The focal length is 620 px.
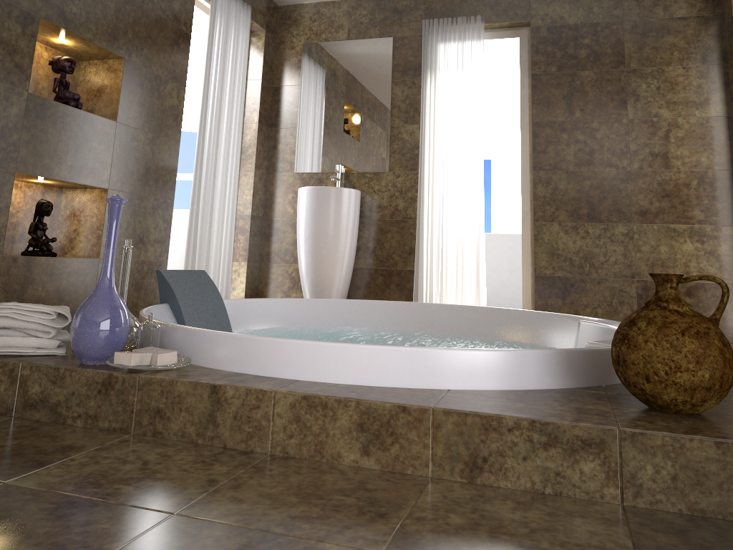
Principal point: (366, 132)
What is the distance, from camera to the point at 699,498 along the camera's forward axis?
3.39 ft

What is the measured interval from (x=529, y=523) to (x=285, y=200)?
4.00 meters

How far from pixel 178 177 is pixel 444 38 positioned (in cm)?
233

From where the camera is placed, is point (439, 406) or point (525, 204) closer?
point (439, 406)

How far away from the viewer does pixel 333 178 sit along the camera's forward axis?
4602mm

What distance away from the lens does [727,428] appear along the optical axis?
1.12m

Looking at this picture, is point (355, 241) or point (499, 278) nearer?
point (355, 241)

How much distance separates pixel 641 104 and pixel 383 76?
6.12ft

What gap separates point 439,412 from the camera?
3.88 ft

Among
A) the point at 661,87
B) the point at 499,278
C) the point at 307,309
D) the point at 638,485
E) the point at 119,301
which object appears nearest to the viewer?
the point at 638,485

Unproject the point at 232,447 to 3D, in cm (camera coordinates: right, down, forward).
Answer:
(-28, 66, 129)

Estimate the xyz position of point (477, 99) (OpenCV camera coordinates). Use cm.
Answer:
(82, -25, 454)

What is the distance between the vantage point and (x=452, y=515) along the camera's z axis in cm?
99

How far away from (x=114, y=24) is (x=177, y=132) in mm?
797

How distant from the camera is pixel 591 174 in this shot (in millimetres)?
4235

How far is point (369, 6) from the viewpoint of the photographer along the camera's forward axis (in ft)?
16.4

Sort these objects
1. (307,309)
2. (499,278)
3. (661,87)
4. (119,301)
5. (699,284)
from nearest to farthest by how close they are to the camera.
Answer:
(119,301) → (307,309) → (699,284) → (661,87) → (499,278)

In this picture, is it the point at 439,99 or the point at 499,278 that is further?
the point at 499,278

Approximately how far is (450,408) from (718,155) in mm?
3574

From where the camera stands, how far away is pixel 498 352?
4.60ft

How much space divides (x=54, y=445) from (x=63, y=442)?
0.07 ft

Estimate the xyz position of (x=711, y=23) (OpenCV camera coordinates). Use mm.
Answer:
(2345, -739, 4209)

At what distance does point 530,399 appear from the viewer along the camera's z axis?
4.24 feet
